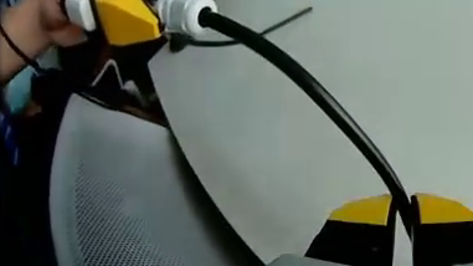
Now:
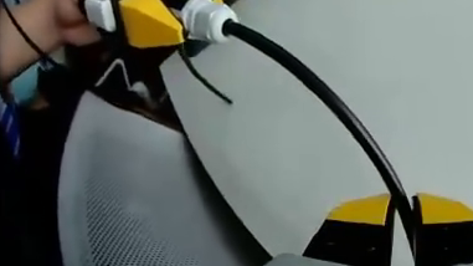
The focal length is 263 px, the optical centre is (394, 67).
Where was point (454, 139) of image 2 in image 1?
[436, 129]
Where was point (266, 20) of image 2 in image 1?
[250, 11]
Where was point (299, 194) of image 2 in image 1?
[279, 187]
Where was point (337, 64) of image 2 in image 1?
[318, 53]
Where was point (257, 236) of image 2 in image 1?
[239, 230]
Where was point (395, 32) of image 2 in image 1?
[377, 19]
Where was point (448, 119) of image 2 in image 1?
[430, 108]
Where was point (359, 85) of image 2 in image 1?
[339, 74]
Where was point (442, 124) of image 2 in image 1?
[423, 113]
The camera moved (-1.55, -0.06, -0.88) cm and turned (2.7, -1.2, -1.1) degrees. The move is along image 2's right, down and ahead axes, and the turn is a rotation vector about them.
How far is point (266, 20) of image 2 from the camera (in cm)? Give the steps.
Match in image 1: (250, 11)
Lens distortion: too large to triangulate
Depth ≈ 45.6 cm
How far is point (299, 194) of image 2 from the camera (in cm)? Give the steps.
Match in image 1: (279, 187)
Lens distortion: too large to triangulate
Depth ≈ 21.1 cm
